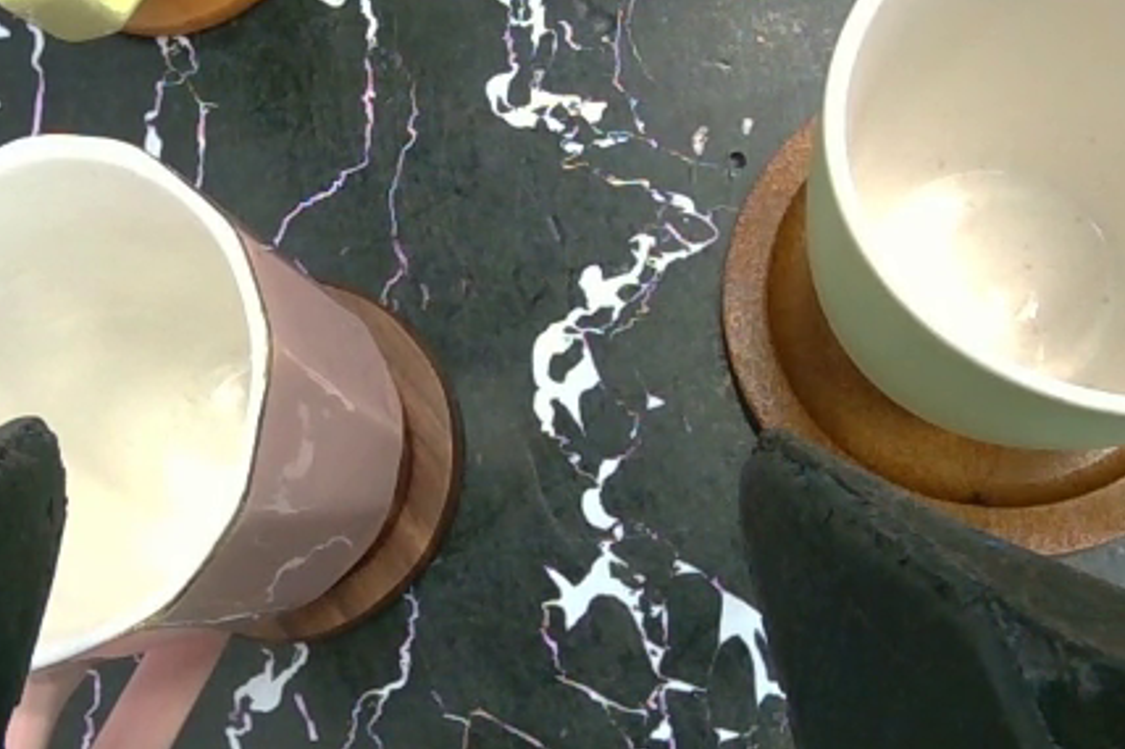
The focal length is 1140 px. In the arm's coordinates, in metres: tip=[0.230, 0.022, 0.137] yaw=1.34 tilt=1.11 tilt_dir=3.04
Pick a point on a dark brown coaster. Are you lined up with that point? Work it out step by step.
Dark brown coaster: at (408, 540)
Going straight down, the gripper lands at: (536, 495)
Error right in the image ≈ -0.029 m
Error up in the image ≈ -0.010 m
Image right, in the arm's axes = (cos(yaw), sin(yaw)) = (cos(1.34), sin(1.34)) = (0.229, 0.973)
Image up, in the arm's axes = (-sin(yaw), cos(yaw)) = (-0.973, 0.229)
Move = error right × image right + error up × image up = -0.029 × (0.229, 0.973) + (-0.010) × (-0.973, 0.229) = (0.003, -0.031) m
Goal = tip + move = (0.230, 0.022) + (0.003, -0.031) = (0.233, -0.009) m
Distance to move = √(0.003² + (-0.031)²) = 0.031 m
Lined up (within 0.02 m)? 0.031 ≥ 0.02, so no
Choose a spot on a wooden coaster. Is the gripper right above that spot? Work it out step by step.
Wooden coaster: at (1060, 500)
Going straight down, the gripper lands at: (536, 495)
Error right in the image ≈ 0.111 m
Error up in the image ≈ -0.003 m
Image right, in the arm's axes = (cos(yaw), sin(yaw)) = (cos(1.34), sin(1.34)) = (0.229, 0.973)
Image up, in the arm's axes = (-sin(yaw), cos(yaw)) = (-0.973, 0.229)
Move = error right × image right + error up × image up = 0.111 × (0.229, 0.973) + (-0.003) × (-0.973, 0.229) = (0.028, 0.107) m
Goal = tip + move = (0.230, 0.022) + (0.028, 0.107) = (0.258, 0.129) m
Distance to move = √(0.028² + 0.107²) = 0.111 m
Lined up (within 0.02 m)? 0.111 ≥ 0.02, so no
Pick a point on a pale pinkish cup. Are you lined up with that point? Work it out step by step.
Pale pinkish cup: at (61, 295)
Going straight down, the gripper lands at: (536, 495)
Error right in the image ≈ -0.073 m
Error up in the image ≈ 0.032 m
Image right, in the arm's axes = (cos(yaw), sin(yaw)) = (cos(1.34), sin(1.34)) = (0.229, 0.973)
Image up, in the arm's axes = (-sin(yaw), cos(yaw)) = (-0.973, 0.229)
Move = error right × image right + error up × image up = -0.073 × (0.229, 0.973) + 0.032 × (-0.973, 0.229) = (-0.048, -0.064) m
Goal = tip + move = (0.230, 0.022) + (-0.048, -0.064) = (0.182, -0.042) m
Distance to move = √((-0.048)² + (-0.064)²) = 0.080 m
Lined up (within 0.02 m)? 0.080 ≥ 0.02, so no
